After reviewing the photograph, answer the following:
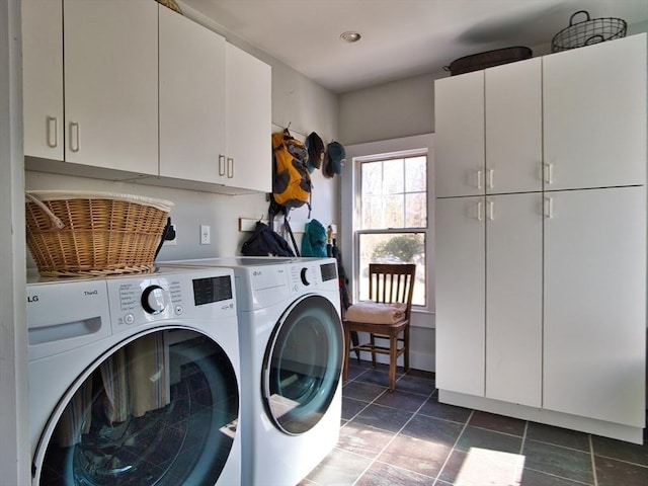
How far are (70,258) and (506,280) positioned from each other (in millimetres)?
2219

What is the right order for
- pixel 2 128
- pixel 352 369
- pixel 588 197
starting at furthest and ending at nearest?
pixel 352 369 > pixel 588 197 > pixel 2 128

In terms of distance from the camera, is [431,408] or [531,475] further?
[431,408]

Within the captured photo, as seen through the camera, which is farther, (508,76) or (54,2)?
(508,76)

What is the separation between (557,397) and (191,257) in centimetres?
223

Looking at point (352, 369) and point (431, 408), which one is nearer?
point (431, 408)

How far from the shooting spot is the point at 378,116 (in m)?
3.36

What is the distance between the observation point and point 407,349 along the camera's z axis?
3045mm

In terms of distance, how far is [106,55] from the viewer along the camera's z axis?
56.2 inches

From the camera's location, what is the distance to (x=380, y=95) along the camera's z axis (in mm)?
3342

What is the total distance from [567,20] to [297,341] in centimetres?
253

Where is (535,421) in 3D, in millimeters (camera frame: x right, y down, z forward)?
(1258, 1065, 2260)

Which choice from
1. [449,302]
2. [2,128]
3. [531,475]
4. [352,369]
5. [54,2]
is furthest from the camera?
[352,369]

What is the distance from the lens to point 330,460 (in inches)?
73.9

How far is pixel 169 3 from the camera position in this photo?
5.66ft

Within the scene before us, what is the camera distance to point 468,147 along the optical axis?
7.98 ft

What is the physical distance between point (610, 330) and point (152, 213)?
7.55 ft

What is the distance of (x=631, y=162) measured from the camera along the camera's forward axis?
199 cm

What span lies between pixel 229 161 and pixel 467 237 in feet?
5.05

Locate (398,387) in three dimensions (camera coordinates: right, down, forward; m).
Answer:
(0.55, 1.06, 2.79)

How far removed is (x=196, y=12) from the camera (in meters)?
2.19

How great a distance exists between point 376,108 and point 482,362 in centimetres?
224

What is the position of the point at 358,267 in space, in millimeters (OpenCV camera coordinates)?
(325, 231, 3525)
